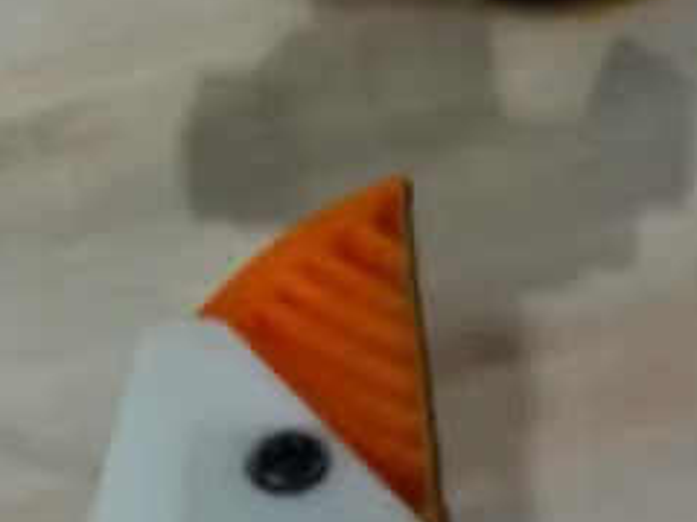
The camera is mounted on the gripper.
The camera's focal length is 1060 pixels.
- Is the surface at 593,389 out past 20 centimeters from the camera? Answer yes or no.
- yes
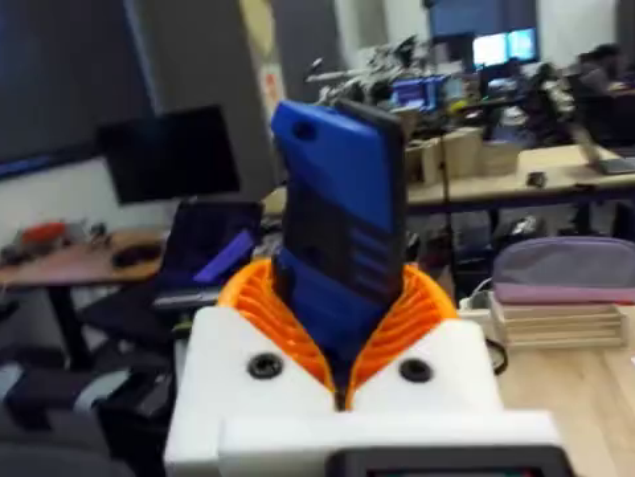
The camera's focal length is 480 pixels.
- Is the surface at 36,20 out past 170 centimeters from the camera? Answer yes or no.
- yes
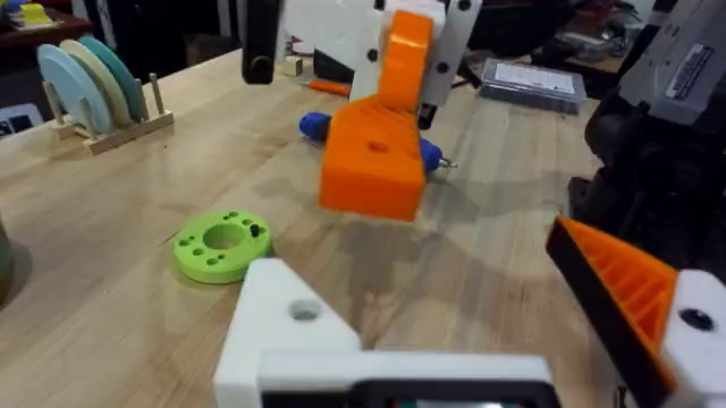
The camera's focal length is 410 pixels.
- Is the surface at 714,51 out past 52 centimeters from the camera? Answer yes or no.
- no
